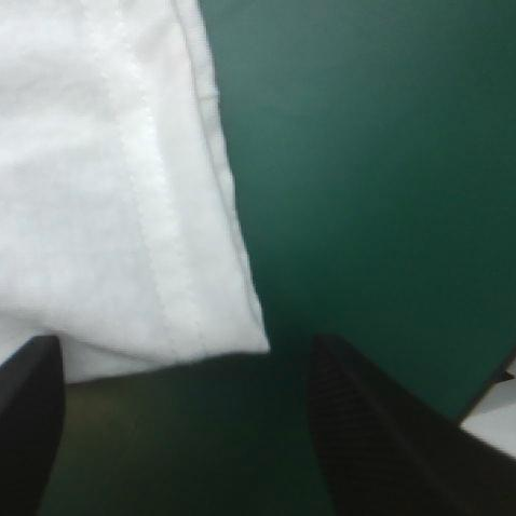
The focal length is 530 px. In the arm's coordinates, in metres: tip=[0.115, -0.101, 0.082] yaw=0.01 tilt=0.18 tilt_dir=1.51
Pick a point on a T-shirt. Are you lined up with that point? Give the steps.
T-shirt: at (7, 184)
Spot straight below the gripper: (191, 367)
Offset right in the picture ~ -0.038 m
Offset up in the picture ~ 0.043 m
Picture right, in the arm's axes = (cos(yaw), sin(yaw)) = (cos(0.01), sin(0.01)) = (1.000, 0.010)
Picture up, in the arm's axes = (-sin(yaw), cos(yaw)) = (-0.010, 1.000)
Move = offset right * picture right + offset up * picture up = -0.038 * (1.000, 0.010) + 0.043 * (-0.010, 1.000) = (-0.038, 0.043) m
Goal = tip + move = (0.115, -0.101) + (-0.038, 0.043) = (0.077, -0.058) m
Length of the move = sqrt((-0.038)**2 + 0.043**2) = 0.057 m
Lined up (within 0.02 m)? 0.057 >= 0.02, so no
